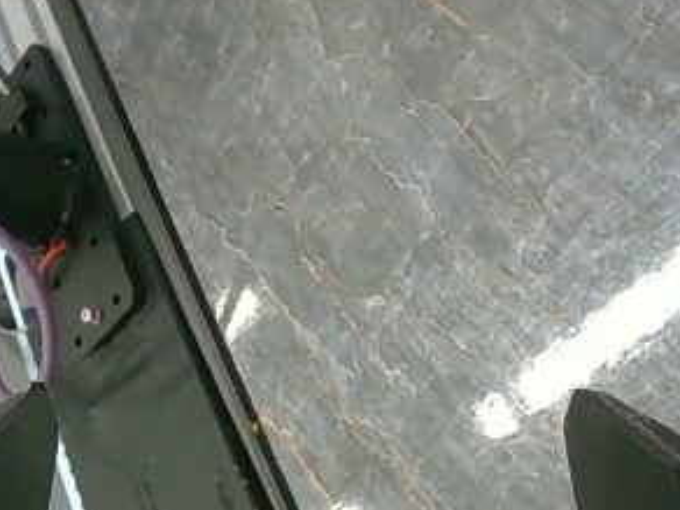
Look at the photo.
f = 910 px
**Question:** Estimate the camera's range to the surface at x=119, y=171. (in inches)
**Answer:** Around 20.0 inches.

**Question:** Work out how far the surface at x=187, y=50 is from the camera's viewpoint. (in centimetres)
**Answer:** Around 48.2 centimetres.

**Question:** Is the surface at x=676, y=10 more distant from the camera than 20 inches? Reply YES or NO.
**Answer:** NO.

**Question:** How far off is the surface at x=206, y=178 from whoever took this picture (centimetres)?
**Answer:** Around 46.3 centimetres.

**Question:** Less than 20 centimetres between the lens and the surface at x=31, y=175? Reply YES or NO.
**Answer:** NO.

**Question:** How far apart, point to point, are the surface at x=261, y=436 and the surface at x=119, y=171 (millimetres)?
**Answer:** Around 179 millimetres.

